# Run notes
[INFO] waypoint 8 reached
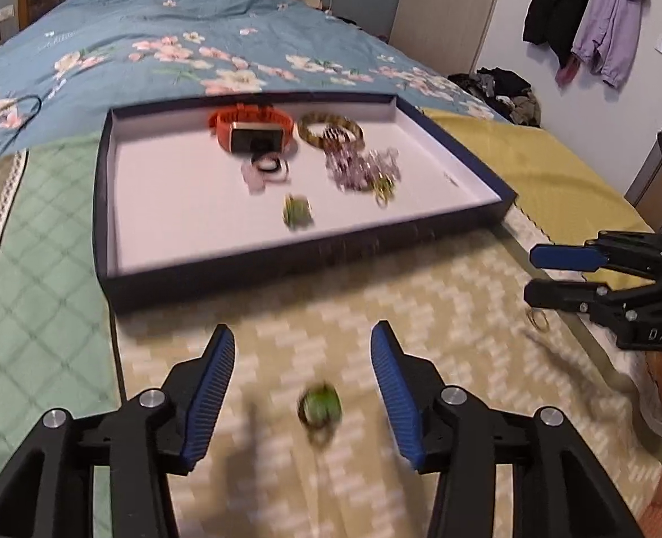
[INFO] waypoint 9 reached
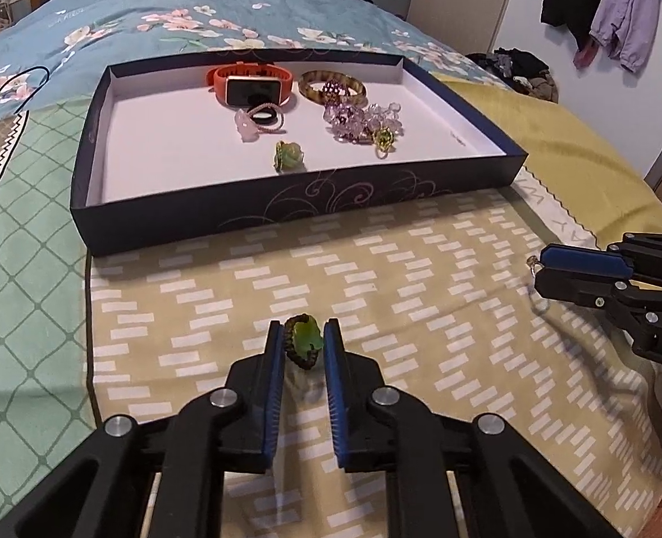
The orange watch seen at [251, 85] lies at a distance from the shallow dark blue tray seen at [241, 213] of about 5.2 inches.
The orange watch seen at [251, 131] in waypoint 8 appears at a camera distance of 9.7 inches.
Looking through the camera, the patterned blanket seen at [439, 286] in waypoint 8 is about 8.4 inches away.
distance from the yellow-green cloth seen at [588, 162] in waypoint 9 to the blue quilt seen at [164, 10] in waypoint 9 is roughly 34.9 inches
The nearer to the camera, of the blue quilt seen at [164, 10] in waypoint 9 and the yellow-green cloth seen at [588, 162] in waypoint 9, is the yellow-green cloth.
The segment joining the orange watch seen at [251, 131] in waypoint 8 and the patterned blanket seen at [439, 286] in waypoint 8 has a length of 7.0 inches.
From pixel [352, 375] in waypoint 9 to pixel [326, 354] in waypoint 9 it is 0.6 inches.
